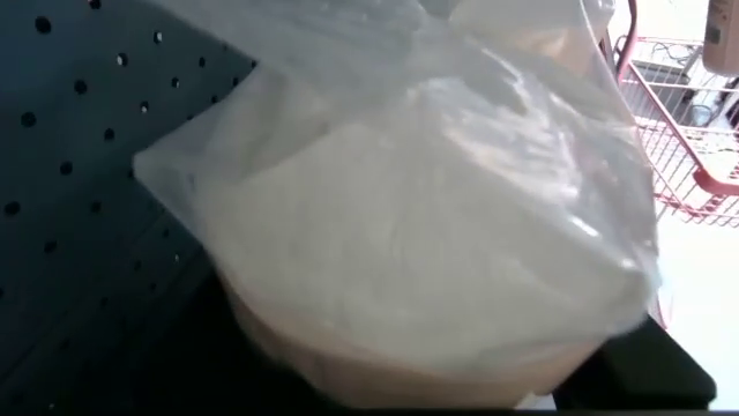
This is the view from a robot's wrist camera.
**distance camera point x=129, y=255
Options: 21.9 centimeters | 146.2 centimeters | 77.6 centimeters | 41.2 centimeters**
21.9 centimeters

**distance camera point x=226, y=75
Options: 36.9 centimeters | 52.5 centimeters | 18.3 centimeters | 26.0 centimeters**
26.0 centimeters

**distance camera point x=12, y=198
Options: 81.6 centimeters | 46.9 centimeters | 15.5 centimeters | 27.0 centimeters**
15.5 centimeters

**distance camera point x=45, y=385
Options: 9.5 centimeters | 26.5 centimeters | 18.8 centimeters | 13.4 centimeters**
18.8 centimeters

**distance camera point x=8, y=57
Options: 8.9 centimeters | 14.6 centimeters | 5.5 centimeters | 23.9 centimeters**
14.6 centimeters

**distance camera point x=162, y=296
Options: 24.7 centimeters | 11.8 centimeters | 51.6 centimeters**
24.7 centimeters

